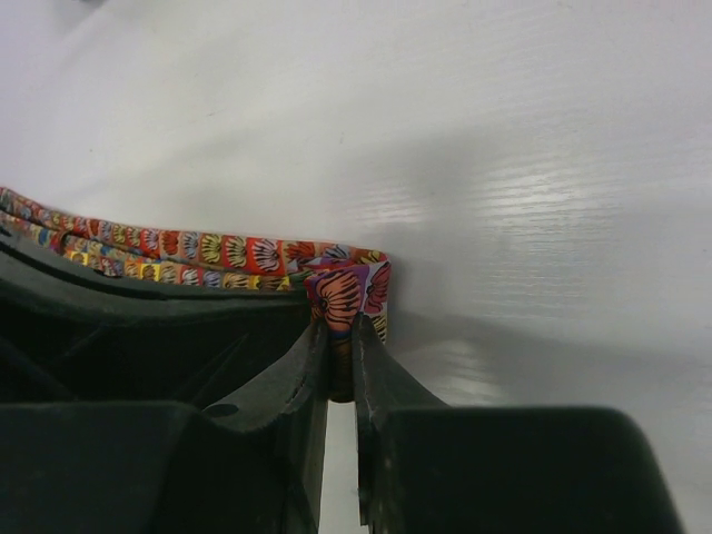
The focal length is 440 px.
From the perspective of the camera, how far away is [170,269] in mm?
250

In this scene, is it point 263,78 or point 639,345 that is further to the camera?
point 263,78

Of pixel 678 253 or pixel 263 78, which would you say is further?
pixel 263 78

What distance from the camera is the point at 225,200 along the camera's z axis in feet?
0.801

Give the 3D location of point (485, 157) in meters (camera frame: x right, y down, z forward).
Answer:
(0.043, -0.038, 0.148)

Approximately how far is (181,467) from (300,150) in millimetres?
185

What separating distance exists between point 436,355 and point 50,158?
1.390ft

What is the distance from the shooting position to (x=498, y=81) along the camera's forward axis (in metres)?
0.143

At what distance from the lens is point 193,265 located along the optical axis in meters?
0.244

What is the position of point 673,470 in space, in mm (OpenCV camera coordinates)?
(88, 55, 121)

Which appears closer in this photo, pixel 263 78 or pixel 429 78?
pixel 429 78

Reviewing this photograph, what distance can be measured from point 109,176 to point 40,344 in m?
0.263

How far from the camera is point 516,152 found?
14.1 cm

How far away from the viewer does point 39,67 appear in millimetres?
406

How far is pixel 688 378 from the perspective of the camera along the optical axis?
0.117m

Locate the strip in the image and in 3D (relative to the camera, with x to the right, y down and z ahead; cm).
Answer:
[167, 247], at (-11.4, -1.4, 26.2)

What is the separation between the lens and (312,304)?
144 mm

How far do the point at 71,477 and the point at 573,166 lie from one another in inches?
5.47
